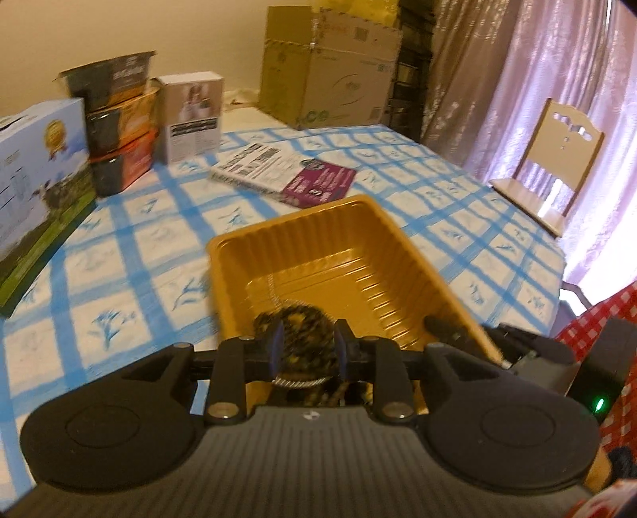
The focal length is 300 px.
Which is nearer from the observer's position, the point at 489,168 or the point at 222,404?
the point at 222,404

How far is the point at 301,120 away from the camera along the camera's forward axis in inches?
32.48

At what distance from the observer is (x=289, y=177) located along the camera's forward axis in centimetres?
54.3

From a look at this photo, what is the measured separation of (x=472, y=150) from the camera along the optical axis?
1462 mm

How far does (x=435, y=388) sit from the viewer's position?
74 millimetres

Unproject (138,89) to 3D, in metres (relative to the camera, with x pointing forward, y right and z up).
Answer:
(0.411, -0.311, 0.293)

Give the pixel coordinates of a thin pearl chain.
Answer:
(271,284)

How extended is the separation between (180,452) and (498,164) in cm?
178.4

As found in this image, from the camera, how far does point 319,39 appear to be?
0.664m

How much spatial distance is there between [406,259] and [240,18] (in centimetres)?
117.6

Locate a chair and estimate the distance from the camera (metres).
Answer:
[556,158], 1.032 metres

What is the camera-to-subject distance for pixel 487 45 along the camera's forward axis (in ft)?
3.758

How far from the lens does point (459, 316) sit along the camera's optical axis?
9.51 inches

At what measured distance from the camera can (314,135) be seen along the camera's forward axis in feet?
2.637

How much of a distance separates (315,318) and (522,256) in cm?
52.4

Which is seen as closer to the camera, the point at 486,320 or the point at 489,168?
the point at 486,320

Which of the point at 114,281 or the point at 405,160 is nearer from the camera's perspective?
the point at 114,281

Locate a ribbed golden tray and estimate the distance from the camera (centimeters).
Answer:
(318, 240), 36.9 centimeters

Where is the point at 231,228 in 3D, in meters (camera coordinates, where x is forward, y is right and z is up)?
(0.432, -0.118, 0.036)

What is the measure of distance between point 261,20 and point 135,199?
3.319 ft
